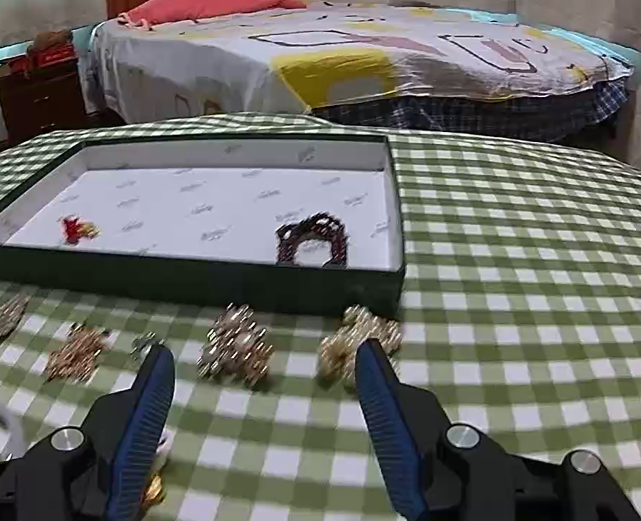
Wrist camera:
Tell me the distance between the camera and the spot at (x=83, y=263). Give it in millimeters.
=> 245 millimetres
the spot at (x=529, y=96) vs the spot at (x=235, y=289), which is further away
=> the spot at (x=529, y=96)
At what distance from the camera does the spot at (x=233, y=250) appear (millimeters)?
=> 303 millimetres
